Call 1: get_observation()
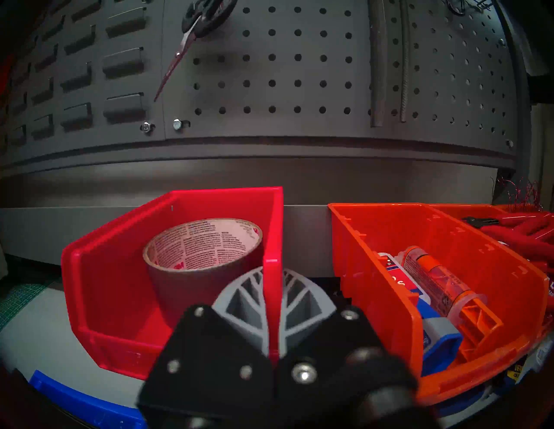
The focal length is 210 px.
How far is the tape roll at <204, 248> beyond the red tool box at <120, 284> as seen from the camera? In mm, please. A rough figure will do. ~56 millimetres
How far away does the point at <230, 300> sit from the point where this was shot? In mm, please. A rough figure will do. ~78 millimetres
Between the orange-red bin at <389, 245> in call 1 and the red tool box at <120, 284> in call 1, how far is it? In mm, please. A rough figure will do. ~232 millimetres
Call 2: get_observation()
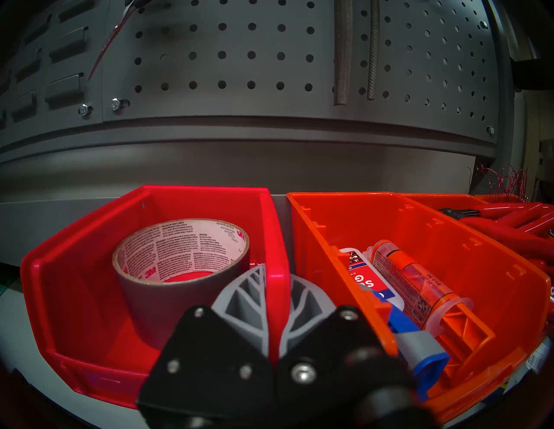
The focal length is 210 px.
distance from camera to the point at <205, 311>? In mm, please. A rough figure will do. ~70 millimetres
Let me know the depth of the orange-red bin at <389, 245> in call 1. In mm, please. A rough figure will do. ~205 millimetres
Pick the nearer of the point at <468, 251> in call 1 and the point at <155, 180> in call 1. The point at <468, 251> in call 1
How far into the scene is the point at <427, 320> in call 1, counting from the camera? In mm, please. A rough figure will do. ~93 millimetres
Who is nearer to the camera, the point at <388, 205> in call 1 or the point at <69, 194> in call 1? The point at <388, 205> in call 1
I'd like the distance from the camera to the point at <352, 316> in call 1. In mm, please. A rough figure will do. ~66 millimetres
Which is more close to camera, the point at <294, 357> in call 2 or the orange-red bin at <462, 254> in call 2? The point at <294, 357> in call 2
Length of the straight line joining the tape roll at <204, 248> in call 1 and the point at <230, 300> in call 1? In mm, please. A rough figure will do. ~112 millimetres
